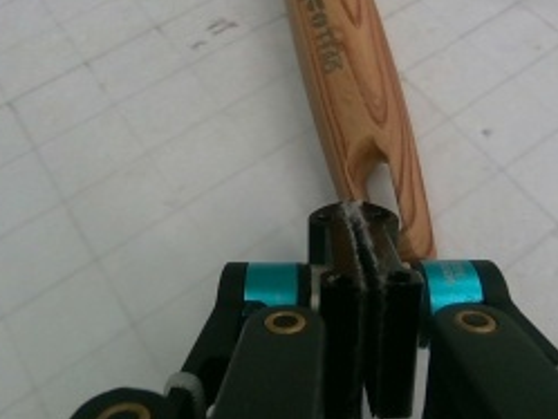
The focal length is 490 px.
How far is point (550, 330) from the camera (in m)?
0.106
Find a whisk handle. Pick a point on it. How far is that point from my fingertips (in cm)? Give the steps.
Where the fingertips would meet: at (336, 254), depth ≈ 11.2 cm
Whisk handle: at (350, 81), depth ≈ 11.7 cm
Ahead = object depth − fingertip depth = 11.7 − 11.2 = 0.5 cm
Right of the fingertips ≈ 0.4 cm
Down from the fingertips ≈ -4.1 cm
Straight-line distance = √(ahead² + right² + down²) = √(0.5² + 0.4² + (-4.1)²) = 4.1 cm
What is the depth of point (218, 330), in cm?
7.4
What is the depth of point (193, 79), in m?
0.139
